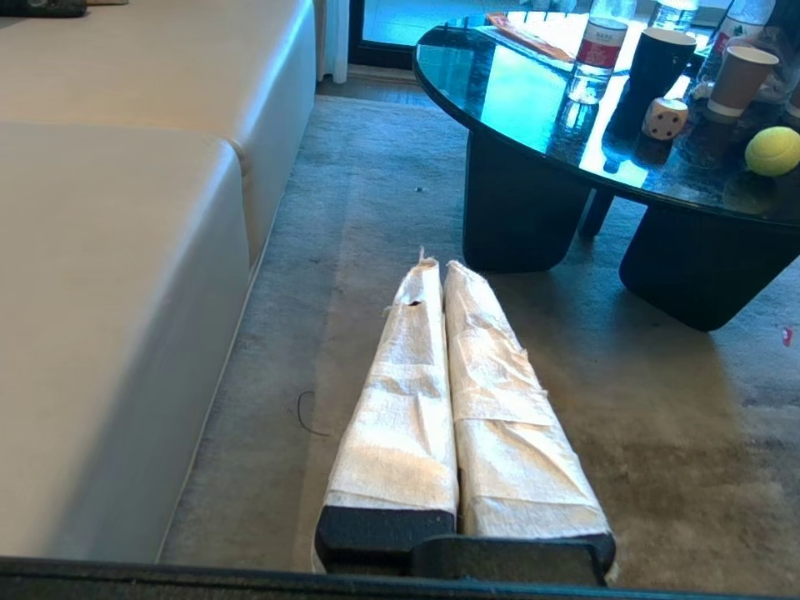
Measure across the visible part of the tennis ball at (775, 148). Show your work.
Physical size ≈ 6.8 cm
Endpoints: (775, 127), (775, 176)
Apparent size = 176 - 127 = 49 px
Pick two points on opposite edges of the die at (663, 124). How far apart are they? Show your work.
Physical size ≈ 5.8 cm
Endpoints: (660, 139), (670, 99)
Apparent size = √((670 - 660)² + (139 - 99)²) = 41 px
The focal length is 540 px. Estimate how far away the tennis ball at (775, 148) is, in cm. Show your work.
Distance from the camera = focal length · physical size / apparent size = 540 · 6.8 / 49 = 74.9 cm
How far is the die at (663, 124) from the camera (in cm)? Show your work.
Distance from the camera = focal length · physical size / apparent size = 540 · 5.8 / 41 = 76.4 cm
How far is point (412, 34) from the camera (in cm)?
219.5
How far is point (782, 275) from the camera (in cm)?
136.9
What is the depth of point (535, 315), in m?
1.167
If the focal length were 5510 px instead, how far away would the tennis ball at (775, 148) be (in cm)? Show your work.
Distance from the camera = focal length · physical size / apparent size = 5510 · 6.8 / 49 = 764.7 cm
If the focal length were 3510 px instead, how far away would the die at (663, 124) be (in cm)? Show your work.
Distance from the camera = focal length · physical size / apparent size = 3510 · 5.8 / 41 = 496.5 cm
